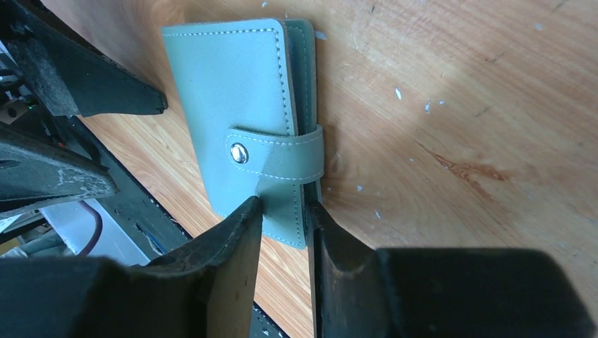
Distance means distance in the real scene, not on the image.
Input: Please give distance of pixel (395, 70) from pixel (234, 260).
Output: 80 mm
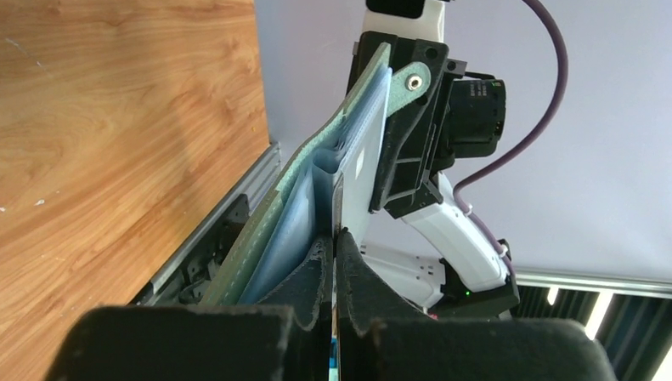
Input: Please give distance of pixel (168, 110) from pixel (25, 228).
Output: 195 mm
